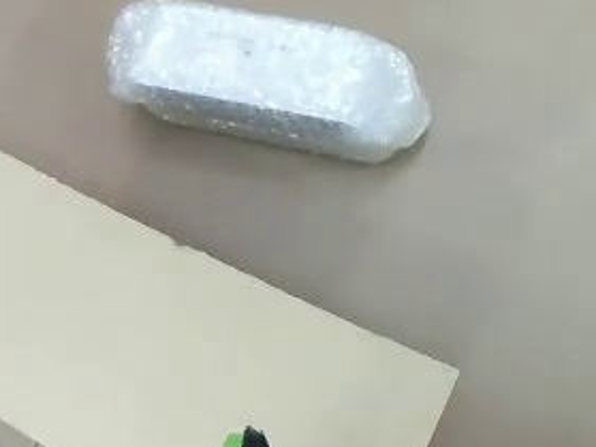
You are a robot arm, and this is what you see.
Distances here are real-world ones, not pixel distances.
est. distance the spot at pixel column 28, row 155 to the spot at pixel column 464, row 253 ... 290 millimetres.
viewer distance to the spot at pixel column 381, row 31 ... 466 millimetres.
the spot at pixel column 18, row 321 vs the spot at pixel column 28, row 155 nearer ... The spot at pixel column 18, row 321.
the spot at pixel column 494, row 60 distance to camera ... 451 millimetres.
